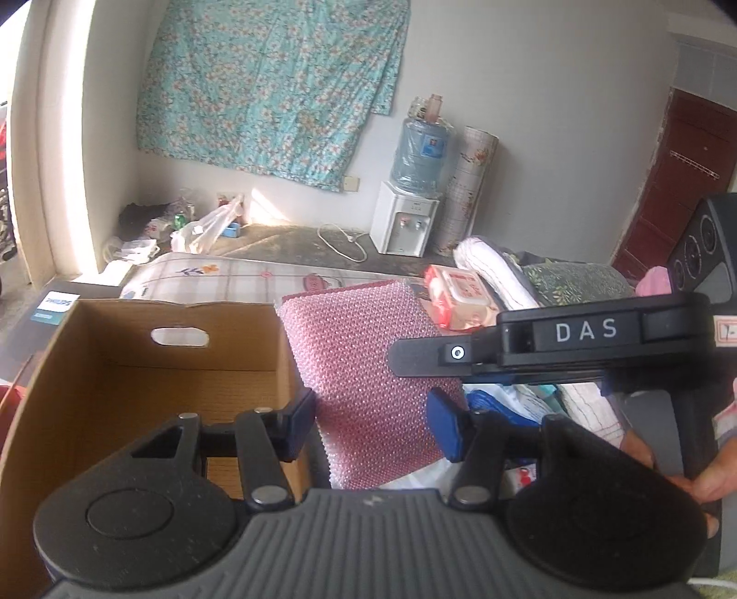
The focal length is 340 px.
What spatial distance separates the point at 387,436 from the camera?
5.38 inches

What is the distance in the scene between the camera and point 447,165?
1801mm

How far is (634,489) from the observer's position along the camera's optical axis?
0.05 metres

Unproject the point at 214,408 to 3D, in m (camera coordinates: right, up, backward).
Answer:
(-0.202, -0.118, -0.393)

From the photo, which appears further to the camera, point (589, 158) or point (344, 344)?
point (589, 158)

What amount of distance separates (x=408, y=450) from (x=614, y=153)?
9.415 ft

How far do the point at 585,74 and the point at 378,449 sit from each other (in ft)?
8.57

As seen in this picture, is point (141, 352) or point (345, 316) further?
point (141, 352)

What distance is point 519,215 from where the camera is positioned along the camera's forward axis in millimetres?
2156

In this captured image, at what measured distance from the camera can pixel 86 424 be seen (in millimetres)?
309

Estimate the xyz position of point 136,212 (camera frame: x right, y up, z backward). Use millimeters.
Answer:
(-1298, 560, -1496)

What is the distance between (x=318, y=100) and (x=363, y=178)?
53.6 centimetres

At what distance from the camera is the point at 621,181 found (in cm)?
209.4

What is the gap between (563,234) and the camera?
2312 millimetres

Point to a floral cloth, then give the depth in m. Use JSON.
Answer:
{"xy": [272, 83], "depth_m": 1.442}

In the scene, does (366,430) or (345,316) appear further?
(345,316)

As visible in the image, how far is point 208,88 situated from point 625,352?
77.98 inches

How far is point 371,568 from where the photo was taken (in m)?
0.04
